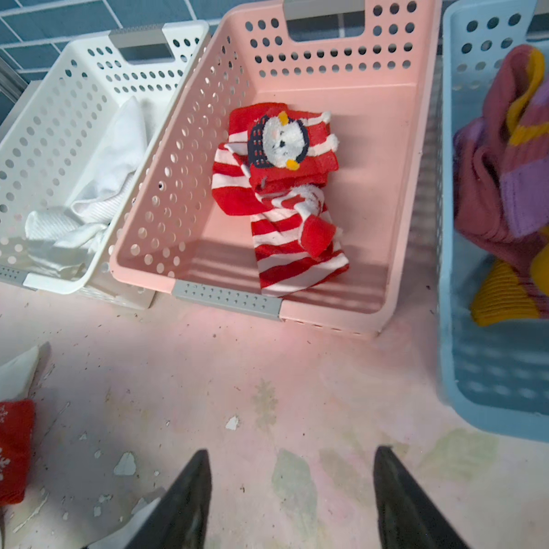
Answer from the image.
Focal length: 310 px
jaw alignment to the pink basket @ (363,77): 9 cm right; 13 cm up
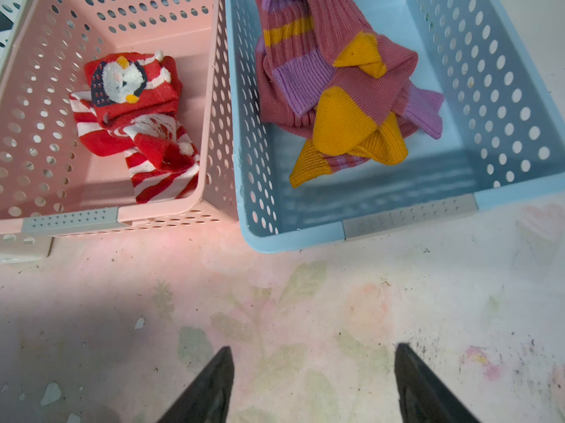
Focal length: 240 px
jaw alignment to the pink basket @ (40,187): 27 cm left; 1 cm up
